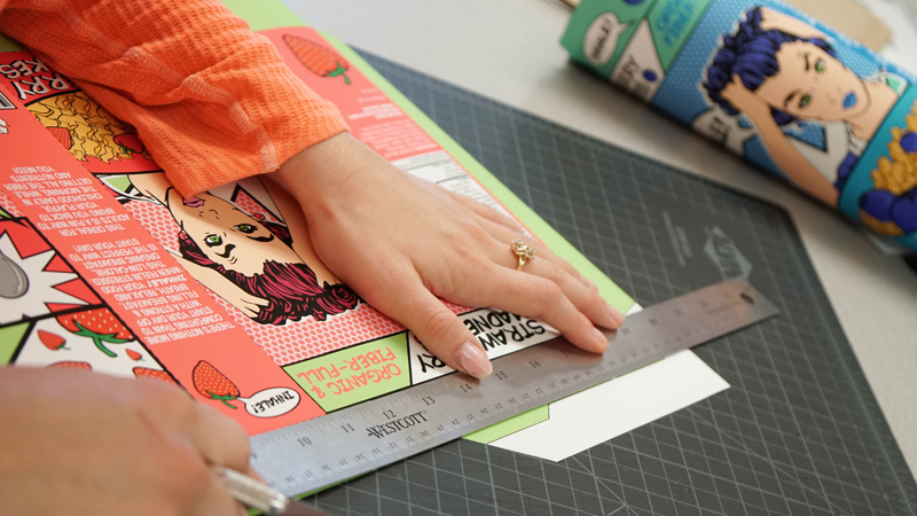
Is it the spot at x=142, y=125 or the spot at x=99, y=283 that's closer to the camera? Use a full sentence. In this photo, of the spot at x=142, y=125 and the spot at x=99, y=283, the one closer to the camera is the spot at x=99, y=283.
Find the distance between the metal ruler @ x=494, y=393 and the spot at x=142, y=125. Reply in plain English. Straight-line distance, the metal ruler @ x=494, y=393 to the spot at x=142, y=125: 288 millimeters.
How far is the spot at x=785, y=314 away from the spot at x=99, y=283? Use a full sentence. The actual distance between the spot at x=785, y=314 and the spot at x=99, y=283 is close to 566 millimeters.
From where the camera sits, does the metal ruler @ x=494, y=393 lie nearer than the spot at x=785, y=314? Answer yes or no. yes
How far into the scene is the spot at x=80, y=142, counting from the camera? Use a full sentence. The estimated depth of the spot at x=80, y=142 from the camera is 582 millimeters.
